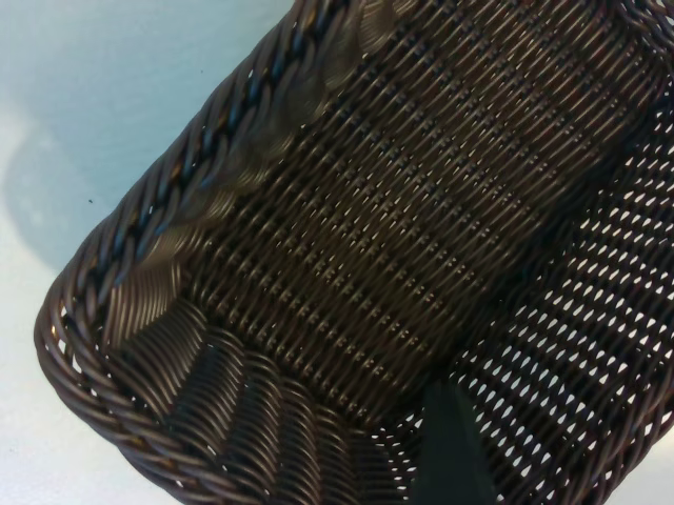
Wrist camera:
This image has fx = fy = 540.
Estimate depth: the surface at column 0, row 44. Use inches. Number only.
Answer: 6.9
